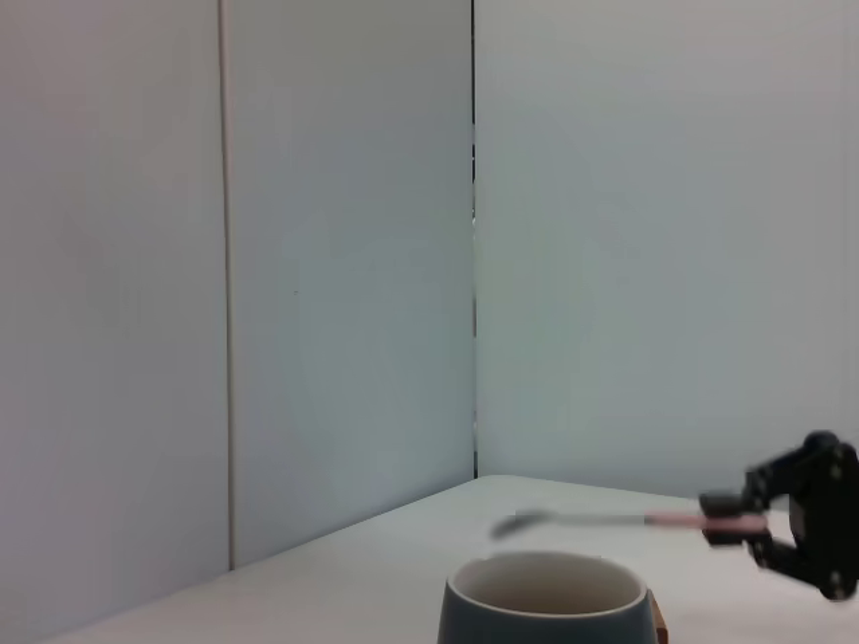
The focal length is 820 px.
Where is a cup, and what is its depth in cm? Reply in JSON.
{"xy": [517, 597], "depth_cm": 34.4}
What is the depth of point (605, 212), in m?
0.856
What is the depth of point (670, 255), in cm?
82.5
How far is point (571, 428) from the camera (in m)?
0.887
